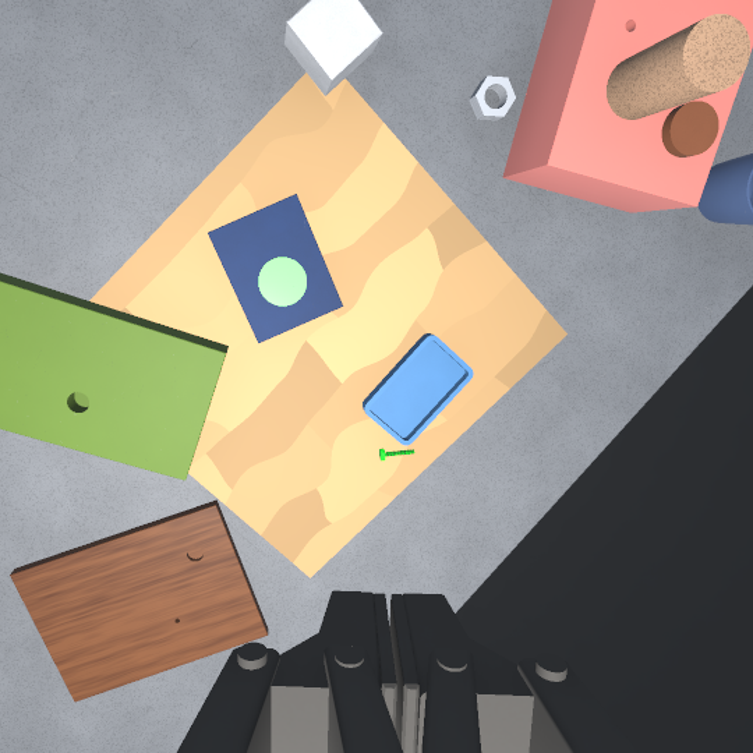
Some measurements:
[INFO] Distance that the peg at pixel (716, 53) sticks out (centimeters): 6.8
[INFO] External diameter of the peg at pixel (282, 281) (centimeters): 3.4
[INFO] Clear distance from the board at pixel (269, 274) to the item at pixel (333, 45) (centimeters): 7.0
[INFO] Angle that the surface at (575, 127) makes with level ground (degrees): 0
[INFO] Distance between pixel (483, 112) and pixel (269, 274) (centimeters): 18.9
